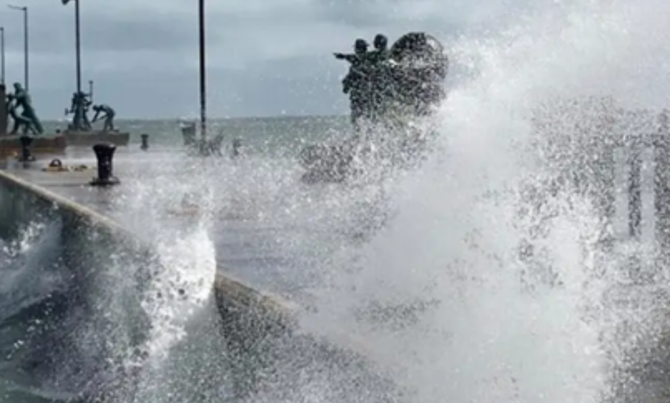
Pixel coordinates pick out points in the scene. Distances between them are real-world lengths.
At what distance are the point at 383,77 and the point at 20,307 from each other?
727 centimetres

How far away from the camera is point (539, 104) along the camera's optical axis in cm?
760

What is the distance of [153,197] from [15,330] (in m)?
5.16

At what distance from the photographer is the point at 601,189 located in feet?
26.0

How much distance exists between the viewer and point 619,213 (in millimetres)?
9583

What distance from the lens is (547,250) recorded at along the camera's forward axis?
6.06 metres

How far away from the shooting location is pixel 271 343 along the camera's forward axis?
7.18m

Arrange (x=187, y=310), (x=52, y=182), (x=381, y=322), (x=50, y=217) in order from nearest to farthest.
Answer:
(x=381, y=322) < (x=187, y=310) < (x=50, y=217) < (x=52, y=182)

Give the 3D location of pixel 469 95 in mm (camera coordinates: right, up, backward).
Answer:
(837, 656, -7335)

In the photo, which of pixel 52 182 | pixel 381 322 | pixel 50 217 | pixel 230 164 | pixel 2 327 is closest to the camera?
pixel 381 322

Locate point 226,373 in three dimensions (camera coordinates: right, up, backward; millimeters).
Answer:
(-704, -1124, -7868)

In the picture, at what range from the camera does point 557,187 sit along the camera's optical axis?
738 centimetres

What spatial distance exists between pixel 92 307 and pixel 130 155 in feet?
86.3

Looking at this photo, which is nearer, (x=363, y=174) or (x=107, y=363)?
(x=107, y=363)

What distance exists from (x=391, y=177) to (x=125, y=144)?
42.5 m

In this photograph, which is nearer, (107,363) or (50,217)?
(107,363)

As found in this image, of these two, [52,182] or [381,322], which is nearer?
[381,322]

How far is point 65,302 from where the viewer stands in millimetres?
15567

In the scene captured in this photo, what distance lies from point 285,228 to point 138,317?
10.6 feet

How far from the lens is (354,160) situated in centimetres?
1974

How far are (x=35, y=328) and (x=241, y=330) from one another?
7647 mm

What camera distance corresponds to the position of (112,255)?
13462mm

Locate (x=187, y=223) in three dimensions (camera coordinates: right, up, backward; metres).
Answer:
(-1.81, -0.27, -14.72)
